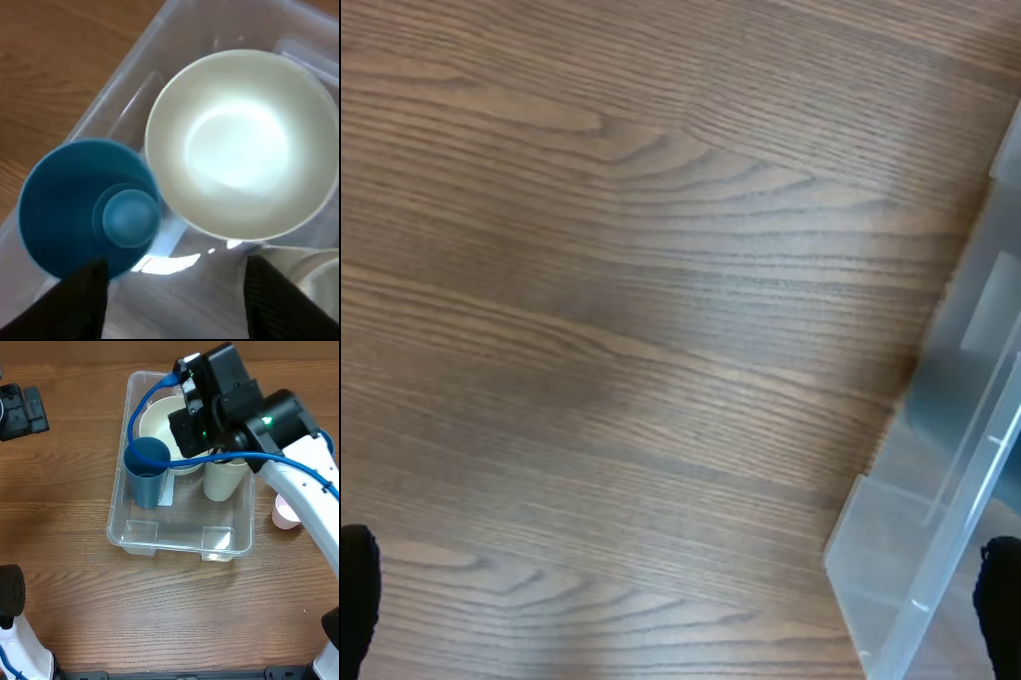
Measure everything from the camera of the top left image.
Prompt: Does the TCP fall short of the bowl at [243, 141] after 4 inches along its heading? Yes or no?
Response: yes

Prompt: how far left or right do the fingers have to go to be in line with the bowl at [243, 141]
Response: right 3.0 inches

